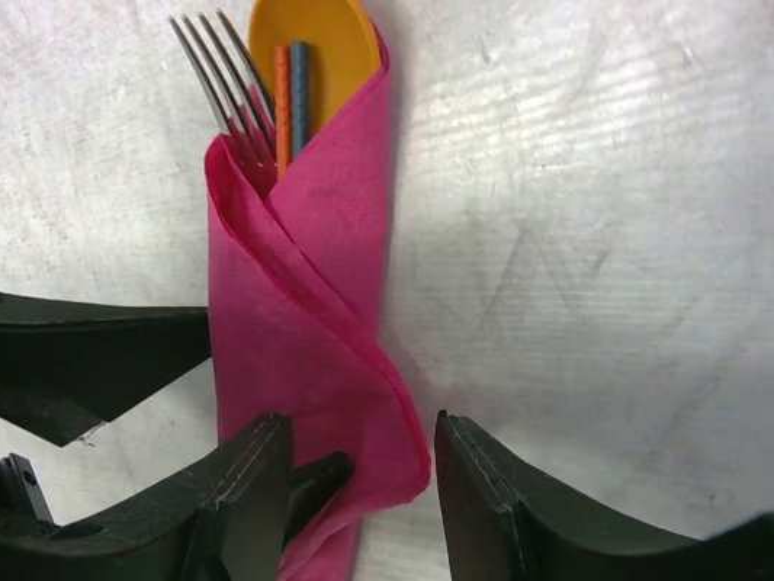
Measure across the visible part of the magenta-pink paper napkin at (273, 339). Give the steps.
Actual size: about 5.5 cm
Edge pixels: (212, 346), (377, 329)
Apparent size = sqrt((377 - 212)^2 + (346 - 329)^2) = 166 px
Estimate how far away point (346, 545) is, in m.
0.203
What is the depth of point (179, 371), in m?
0.205
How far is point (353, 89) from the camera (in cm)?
15.8
